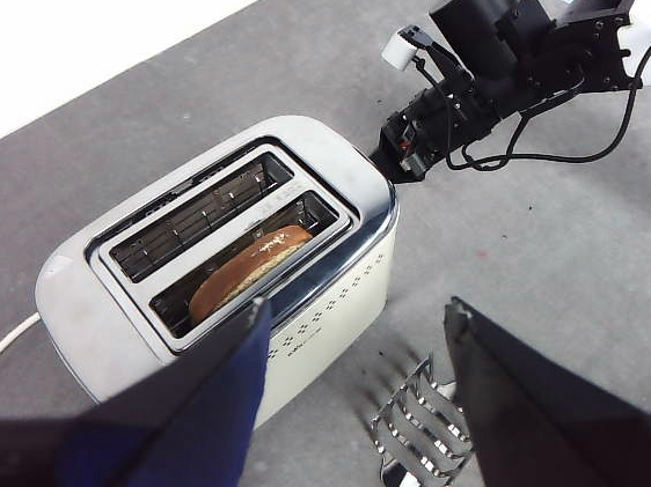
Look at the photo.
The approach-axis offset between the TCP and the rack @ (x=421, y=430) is 10 inches.
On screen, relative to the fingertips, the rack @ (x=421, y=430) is lower.
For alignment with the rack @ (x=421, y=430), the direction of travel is right.
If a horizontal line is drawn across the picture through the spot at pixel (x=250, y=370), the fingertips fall above it.
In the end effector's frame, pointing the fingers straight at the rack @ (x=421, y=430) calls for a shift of 2 inches right and 11 inches down.
